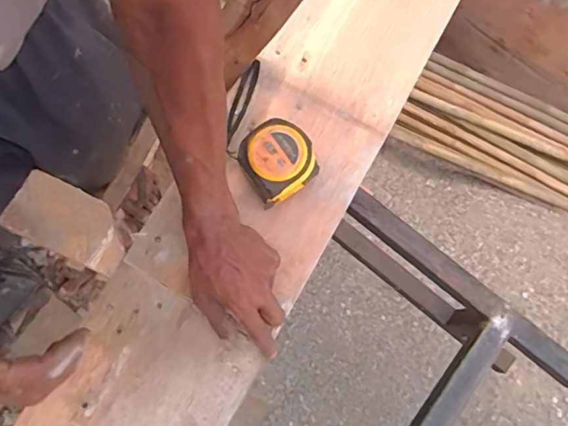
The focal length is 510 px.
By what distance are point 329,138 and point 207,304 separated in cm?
22.7

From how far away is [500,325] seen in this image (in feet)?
2.591

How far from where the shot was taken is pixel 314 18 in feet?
1.978

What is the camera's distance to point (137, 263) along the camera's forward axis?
21.13 inches

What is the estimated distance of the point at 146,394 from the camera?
51.0cm

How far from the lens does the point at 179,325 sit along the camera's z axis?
524 mm

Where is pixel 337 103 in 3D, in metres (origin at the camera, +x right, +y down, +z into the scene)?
(0.061, -0.127, 0.582)

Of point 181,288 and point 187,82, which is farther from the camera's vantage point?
point 181,288

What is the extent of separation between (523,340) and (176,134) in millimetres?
642

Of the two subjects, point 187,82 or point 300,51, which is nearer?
point 187,82

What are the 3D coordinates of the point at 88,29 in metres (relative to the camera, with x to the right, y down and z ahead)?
(-0.218, -0.205, 0.552)

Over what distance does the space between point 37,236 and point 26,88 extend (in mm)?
313

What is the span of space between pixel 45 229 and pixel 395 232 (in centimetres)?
63.0

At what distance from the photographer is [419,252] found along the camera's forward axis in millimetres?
818

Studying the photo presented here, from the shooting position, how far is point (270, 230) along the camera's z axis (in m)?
0.549

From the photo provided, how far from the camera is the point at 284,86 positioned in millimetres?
583

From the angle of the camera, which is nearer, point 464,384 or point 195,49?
point 195,49

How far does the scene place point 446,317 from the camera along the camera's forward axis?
97.7 cm

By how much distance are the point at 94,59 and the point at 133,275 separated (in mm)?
249

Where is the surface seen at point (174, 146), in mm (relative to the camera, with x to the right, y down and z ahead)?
(-91, -56, 423)

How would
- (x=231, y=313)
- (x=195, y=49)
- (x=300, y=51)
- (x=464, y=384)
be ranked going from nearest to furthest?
(x=195, y=49) < (x=231, y=313) < (x=300, y=51) < (x=464, y=384)

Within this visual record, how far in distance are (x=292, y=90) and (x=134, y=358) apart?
33.3cm

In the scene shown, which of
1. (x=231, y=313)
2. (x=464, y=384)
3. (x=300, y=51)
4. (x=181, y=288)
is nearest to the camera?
(x=231, y=313)
